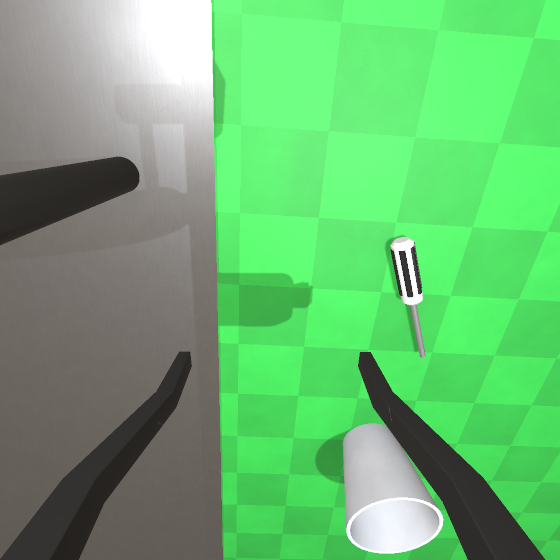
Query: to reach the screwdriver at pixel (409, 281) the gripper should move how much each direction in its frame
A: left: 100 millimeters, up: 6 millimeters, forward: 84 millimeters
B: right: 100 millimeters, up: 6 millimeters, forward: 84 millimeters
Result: B
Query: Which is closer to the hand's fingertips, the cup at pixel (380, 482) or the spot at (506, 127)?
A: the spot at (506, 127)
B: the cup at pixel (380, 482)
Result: B
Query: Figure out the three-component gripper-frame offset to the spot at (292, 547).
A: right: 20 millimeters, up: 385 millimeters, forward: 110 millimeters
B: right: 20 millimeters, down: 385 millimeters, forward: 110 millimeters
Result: B
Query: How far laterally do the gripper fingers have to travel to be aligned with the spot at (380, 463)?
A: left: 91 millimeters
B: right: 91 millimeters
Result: B
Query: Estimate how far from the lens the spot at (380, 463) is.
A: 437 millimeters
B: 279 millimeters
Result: B
